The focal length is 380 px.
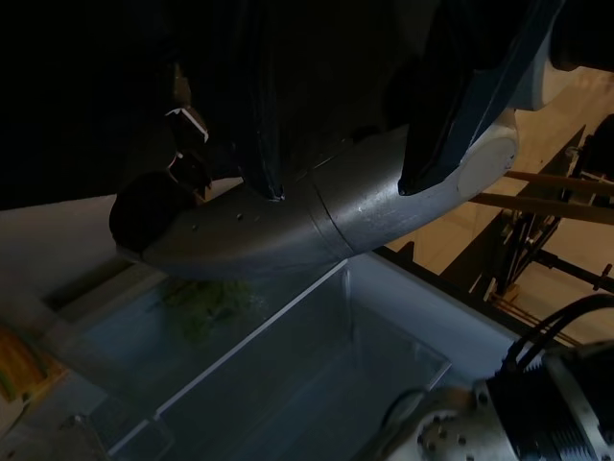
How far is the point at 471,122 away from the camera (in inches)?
2.94

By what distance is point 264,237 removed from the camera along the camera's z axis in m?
0.28

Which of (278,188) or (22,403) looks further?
(22,403)

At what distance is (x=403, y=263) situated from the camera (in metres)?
0.58

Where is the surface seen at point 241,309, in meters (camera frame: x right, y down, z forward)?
(-0.104, 0.115, 0.602)

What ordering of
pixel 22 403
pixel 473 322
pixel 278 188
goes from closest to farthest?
pixel 278 188
pixel 22 403
pixel 473 322

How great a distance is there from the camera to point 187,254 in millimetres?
315

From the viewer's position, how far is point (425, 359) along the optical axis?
0.59 m

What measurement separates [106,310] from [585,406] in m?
0.59

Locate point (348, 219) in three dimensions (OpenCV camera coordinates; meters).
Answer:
(0.028, -0.012, 0.261)

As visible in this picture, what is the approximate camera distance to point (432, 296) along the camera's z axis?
53.2cm

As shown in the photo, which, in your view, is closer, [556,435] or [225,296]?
[556,435]

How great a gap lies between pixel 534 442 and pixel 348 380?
1.633 ft

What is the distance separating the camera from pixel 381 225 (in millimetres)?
262

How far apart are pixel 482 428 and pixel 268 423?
0.51m

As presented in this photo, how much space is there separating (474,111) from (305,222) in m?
0.20

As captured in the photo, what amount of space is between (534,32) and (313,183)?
0.689 feet

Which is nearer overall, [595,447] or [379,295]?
[595,447]

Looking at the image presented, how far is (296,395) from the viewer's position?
2.265 ft

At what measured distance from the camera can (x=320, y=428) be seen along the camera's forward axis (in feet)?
2.10

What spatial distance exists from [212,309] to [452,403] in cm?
43.0

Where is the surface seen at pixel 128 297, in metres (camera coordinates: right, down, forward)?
(-0.277, 0.093, 0.585)

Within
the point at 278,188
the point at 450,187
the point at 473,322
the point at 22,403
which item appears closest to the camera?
the point at 278,188
